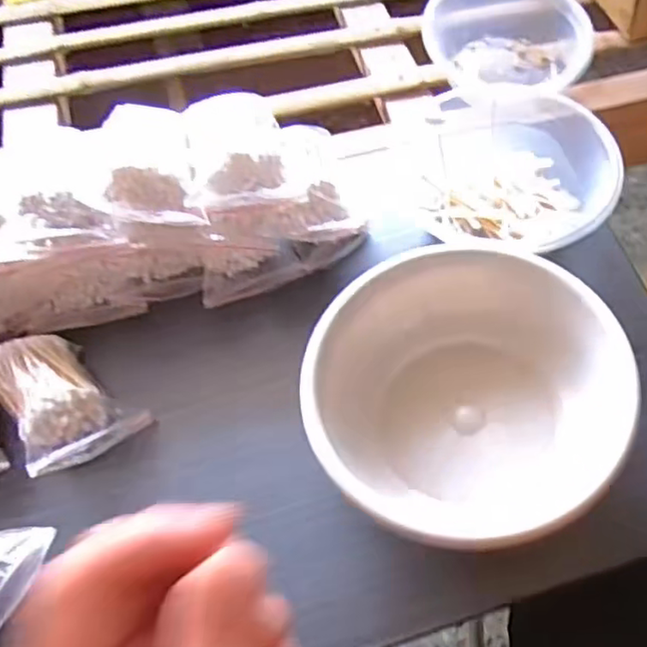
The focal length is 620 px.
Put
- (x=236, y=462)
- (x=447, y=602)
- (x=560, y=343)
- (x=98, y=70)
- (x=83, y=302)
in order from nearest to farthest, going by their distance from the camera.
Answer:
(x=447, y=602)
(x=560, y=343)
(x=236, y=462)
(x=83, y=302)
(x=98, y=70)

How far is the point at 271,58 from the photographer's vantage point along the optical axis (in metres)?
0.740

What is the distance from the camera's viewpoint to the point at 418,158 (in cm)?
48.2

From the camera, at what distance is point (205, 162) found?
1.443 feet

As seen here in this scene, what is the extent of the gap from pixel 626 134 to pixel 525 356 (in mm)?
327

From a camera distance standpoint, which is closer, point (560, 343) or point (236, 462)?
point (560, 343)

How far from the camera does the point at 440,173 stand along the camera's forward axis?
19.21 inches

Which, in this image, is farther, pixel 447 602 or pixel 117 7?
pixel 117 7

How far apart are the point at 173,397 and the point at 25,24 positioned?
579 millimetres

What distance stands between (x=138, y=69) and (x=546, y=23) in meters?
0.449

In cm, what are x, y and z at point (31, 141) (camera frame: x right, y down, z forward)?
(-19.5, -12.5, 48.9)

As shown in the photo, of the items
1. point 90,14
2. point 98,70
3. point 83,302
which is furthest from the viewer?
point 90,14

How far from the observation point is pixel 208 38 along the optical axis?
2.601ft

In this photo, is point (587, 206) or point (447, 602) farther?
point (587, 206)

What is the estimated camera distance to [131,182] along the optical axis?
0.441 m

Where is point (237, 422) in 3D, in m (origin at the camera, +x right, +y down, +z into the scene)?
(-0.057, 0.072, 0.468)

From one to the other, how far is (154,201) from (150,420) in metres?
0.146

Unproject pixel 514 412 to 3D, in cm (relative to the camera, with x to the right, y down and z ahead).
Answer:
(12.9, 6.0, 39.7)

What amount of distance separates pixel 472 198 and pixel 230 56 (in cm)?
41.7

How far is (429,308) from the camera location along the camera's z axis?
1.385 feet

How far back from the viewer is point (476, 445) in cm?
39.1

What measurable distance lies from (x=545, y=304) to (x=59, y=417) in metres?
0.325

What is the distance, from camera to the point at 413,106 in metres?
0.655
